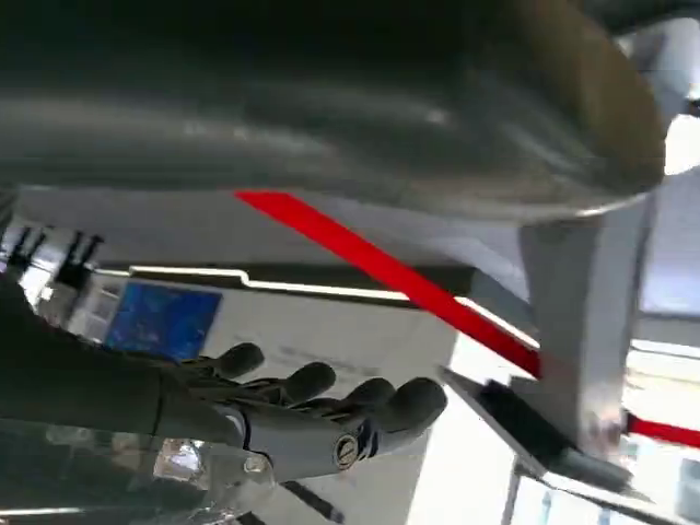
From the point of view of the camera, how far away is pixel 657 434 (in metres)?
1.160

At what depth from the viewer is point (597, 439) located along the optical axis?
951 mm

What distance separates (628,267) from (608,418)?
335 mm

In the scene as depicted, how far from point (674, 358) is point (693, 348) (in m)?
0.122

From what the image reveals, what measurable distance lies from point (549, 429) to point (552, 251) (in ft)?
1.291

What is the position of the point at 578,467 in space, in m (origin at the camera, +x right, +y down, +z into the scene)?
(0.392, 0.355, 0.841)

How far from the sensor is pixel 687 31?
1.061m

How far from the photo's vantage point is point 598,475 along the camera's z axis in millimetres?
845

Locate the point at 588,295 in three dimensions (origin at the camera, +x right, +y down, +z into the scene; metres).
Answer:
(0.495, 0.070, 1.020)

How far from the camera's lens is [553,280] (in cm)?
108.9

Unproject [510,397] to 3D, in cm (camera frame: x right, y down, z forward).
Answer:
(33.1, 28.2, 100.8)

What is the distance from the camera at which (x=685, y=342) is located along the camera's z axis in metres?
2.615

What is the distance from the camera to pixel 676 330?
2.658 metres

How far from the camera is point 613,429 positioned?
99.1 cm

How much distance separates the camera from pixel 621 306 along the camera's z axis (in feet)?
3.536
